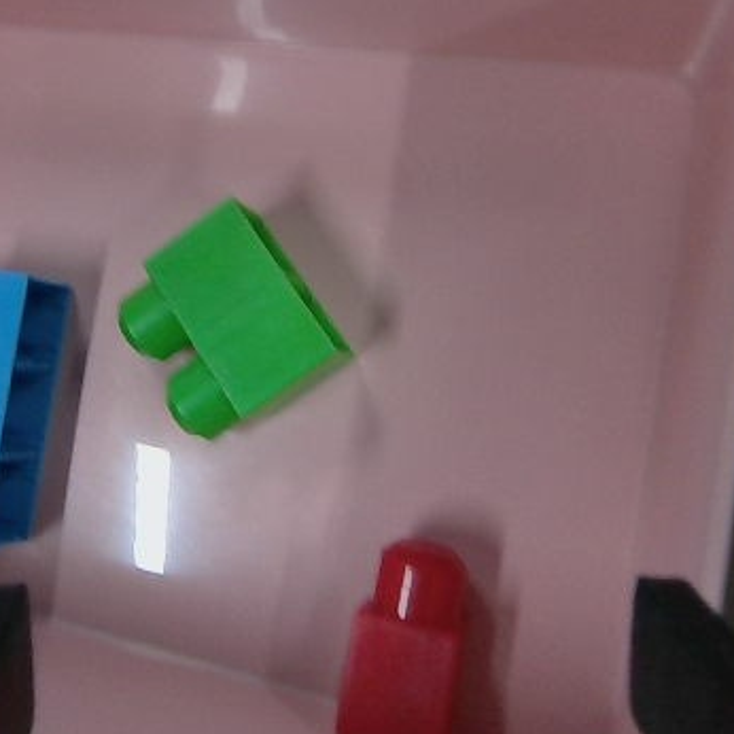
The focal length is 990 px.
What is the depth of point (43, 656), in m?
0.321
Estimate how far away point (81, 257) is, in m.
0.376
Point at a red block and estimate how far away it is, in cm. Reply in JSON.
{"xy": [402, 677], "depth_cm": 28.6}
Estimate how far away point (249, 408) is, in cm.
31.0
